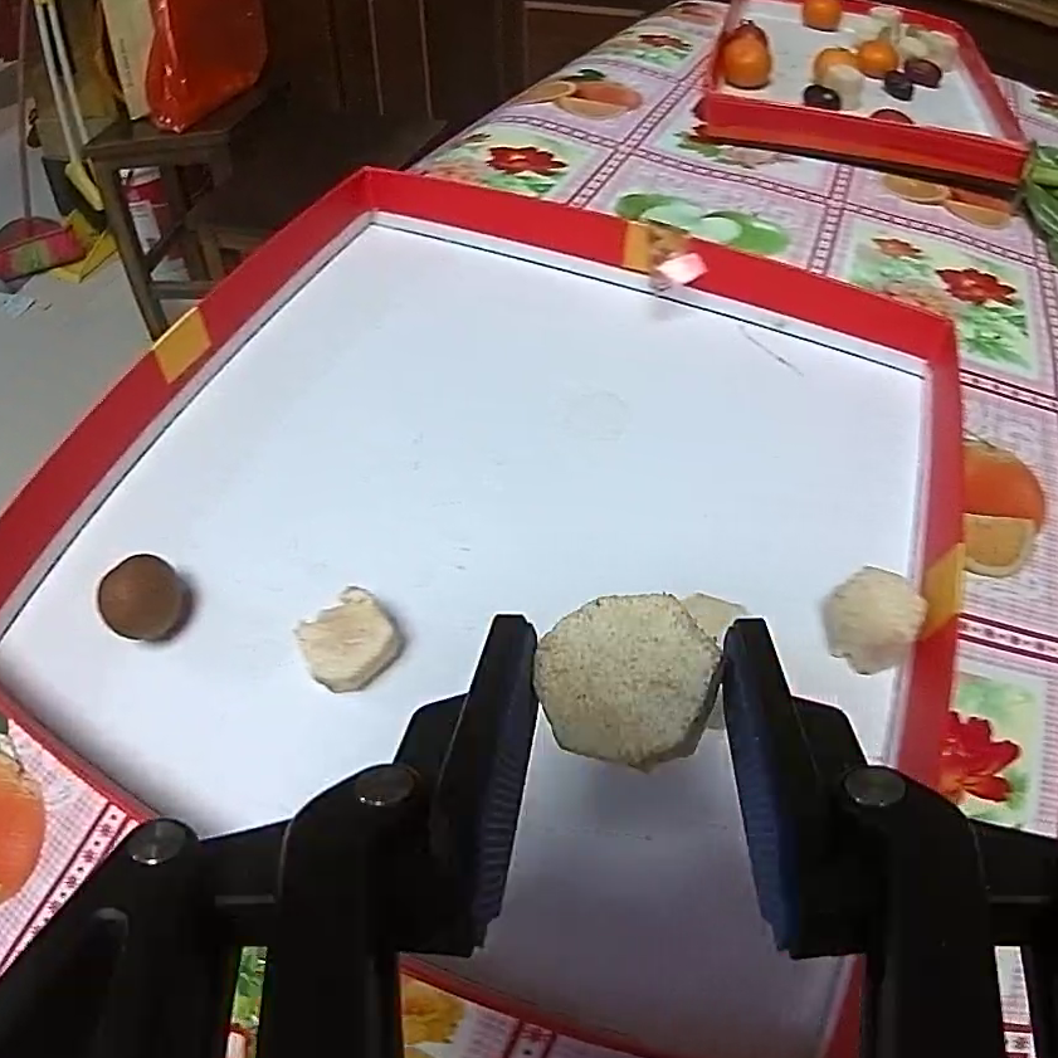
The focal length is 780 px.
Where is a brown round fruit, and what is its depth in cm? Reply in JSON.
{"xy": [140, 598], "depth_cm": 17.5}
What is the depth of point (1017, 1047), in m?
0.12
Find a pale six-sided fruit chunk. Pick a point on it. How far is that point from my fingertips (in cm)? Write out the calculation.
Where the fingertips would meet: at (627, 641), depth ≈ 13.1 cm
Pale six-sided fruit chunk: at (624, 679), depth ≈ 11.3 cm
Ahead = object depth - fingertip depth = 11.3 - 13.1 = -1.8 cm
Right of the fingertips ≈ 0.0 cm
Down from the fingertips ≈ 0.1 cm
Straight-line distance = √(ahead² + right² + down²) = √((-1.8)² + 0.0² + 0.1²) = 1.8 cm
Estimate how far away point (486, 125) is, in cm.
42.8
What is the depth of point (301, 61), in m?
1.26
